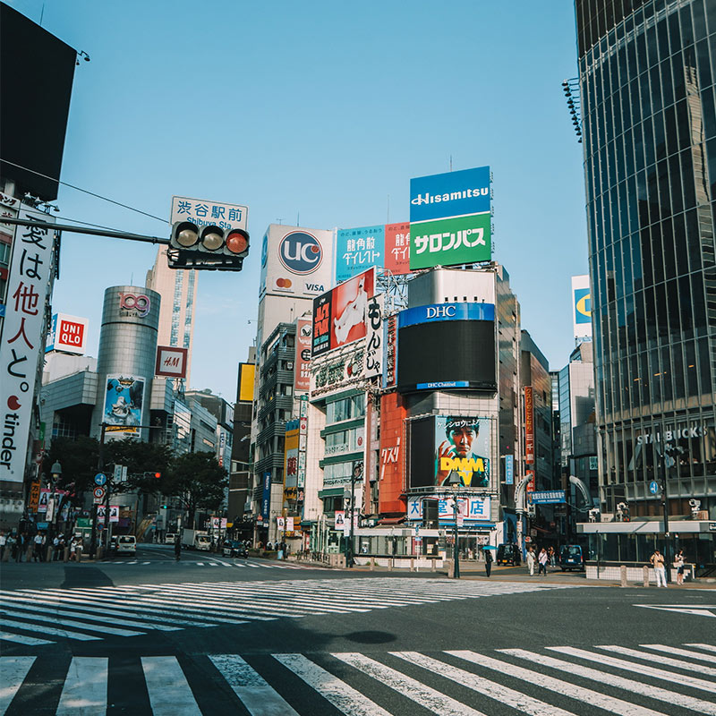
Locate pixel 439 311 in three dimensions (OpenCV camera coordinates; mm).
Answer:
(8193, -4701, 73062)

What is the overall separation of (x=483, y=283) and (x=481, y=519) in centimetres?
2437

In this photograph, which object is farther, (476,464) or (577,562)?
(476,464)

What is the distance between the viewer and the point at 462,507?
47.6 meters

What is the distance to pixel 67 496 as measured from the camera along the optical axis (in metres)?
77.3

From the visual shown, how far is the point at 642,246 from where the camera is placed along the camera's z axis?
5969cm

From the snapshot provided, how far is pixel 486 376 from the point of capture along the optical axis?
71.5 meters

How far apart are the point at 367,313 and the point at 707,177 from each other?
35.9m

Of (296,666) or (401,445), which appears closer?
(296,666)

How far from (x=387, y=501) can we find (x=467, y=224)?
97.7 feet

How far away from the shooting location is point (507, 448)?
245 feet

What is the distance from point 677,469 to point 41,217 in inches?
2178

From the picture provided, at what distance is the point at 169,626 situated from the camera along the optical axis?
14.4 m

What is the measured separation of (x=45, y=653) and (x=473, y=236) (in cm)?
6888

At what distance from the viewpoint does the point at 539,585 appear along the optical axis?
108 feet

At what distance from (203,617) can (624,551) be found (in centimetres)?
4541

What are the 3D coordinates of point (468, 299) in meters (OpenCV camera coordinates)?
(11.49, -6.10, 75.94)

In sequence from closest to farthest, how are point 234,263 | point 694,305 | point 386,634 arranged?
point 234,263 → point 386,634 → point 694,305

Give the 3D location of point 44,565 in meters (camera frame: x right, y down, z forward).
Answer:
(-16.83, 11.12, 39.19)

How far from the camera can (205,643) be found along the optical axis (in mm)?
12359

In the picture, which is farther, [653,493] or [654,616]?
[653,493]

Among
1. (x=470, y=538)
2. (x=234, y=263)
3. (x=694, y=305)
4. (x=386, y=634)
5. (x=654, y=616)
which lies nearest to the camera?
(x=234, y=263)

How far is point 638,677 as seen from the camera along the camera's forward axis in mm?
10141
